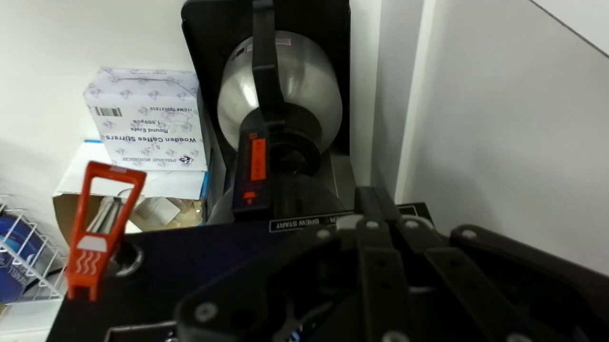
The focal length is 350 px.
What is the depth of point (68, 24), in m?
0.450
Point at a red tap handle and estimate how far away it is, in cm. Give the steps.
Pixel: (92, 246)
Endpoints: (86, 287), (117, 166)
Size in the image = √((117 − 86)² + (287 − 166)²) = 125 px
Physical size ≈ 5.8 cm
Depth = focal length × physical size / size in the image = 350 × 5.8 / 125 = 16.2 cm
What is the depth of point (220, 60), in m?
0.485
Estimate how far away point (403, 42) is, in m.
0.394
